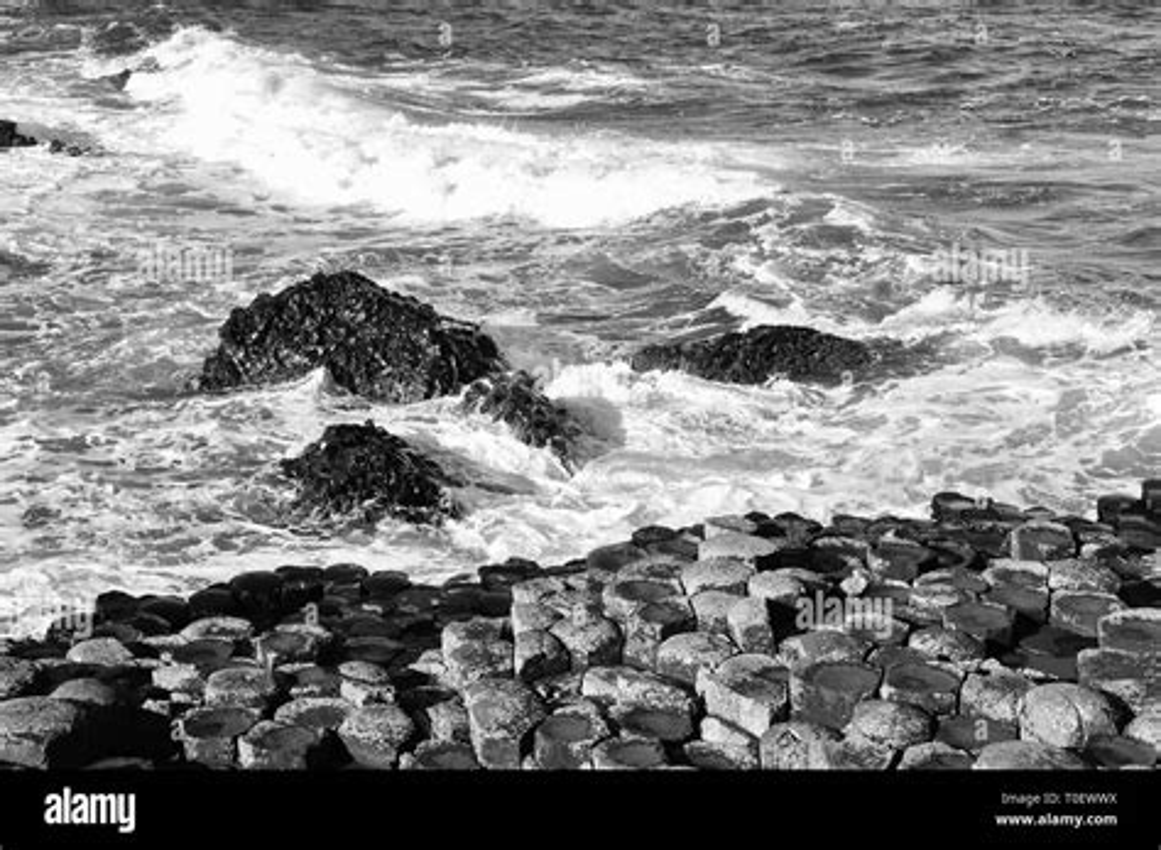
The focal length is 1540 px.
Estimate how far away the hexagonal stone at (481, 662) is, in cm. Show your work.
Edges: (445, 670), (512, 651)
Real size ≈ 37.8 cm
Size in pixels = √((512 - 445)² + (670 - 651)²) = 70 px
Distance = focal length × real size / size in pixels = 1540 × 37.8 / 70 = 831.6 cm
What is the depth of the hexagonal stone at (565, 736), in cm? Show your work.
Edges: (533, 735), (608, 735)
Real size ≈ 35.9 cm
Size in pixels = 608 - 533 = 75 px
Distance = focal length × real size / size in pixels = 1540 × 35.9 / 75 = 737.1 cm
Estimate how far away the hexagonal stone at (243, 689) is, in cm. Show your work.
Edges: (204, 684), (275, 690)
Real size ≈ 37.0 cm
Size in pixels = √((275 - 204)² + (690 - 684)²) = 71 px
Distance = focal length × real size / size in pixels = 1540 × 37.0 / 71 = 802.5 cm
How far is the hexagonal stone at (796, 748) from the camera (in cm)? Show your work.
Edges: (758, 745), (834, 745)
Real size ≈ 35.9 cm
Size in pixels = 834 - 758 = 76 px
Distance = focal length × real size / size in pixels = 1540 × 35.9 / 76 = 727.4 cm
